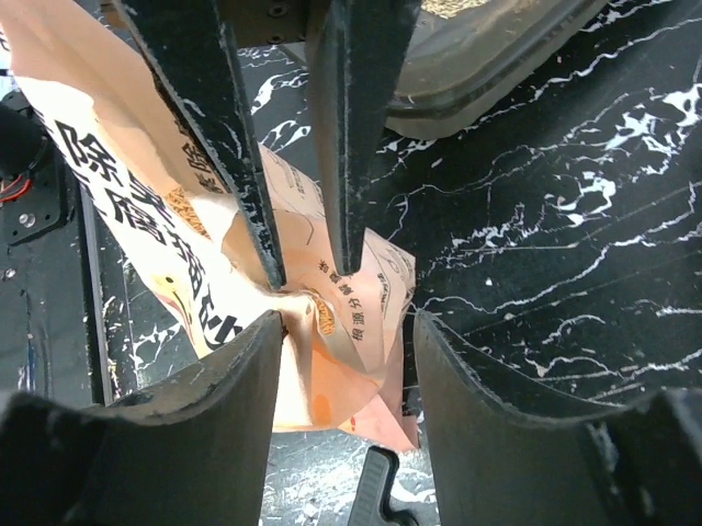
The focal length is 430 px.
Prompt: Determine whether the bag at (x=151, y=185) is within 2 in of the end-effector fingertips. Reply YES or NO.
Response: NO

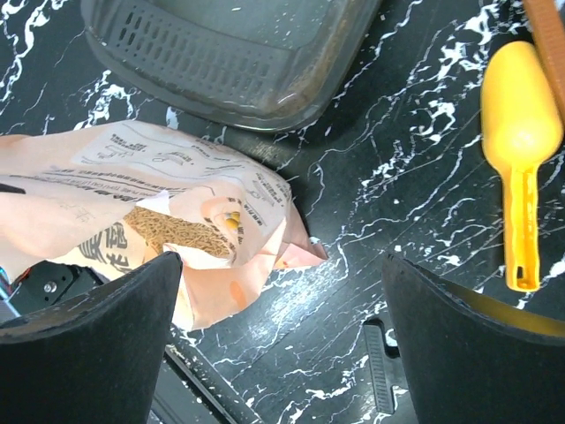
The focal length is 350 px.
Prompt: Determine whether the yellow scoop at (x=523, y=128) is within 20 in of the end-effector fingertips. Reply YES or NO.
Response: YES

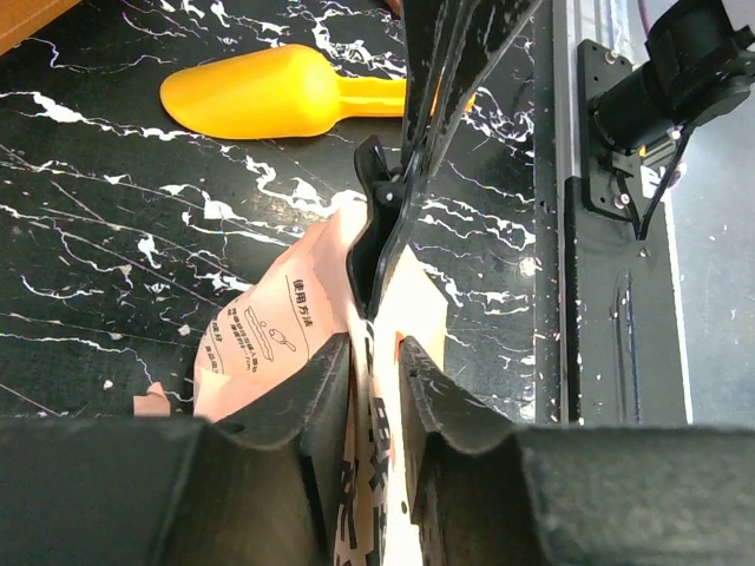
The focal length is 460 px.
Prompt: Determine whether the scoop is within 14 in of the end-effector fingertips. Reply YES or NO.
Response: YES

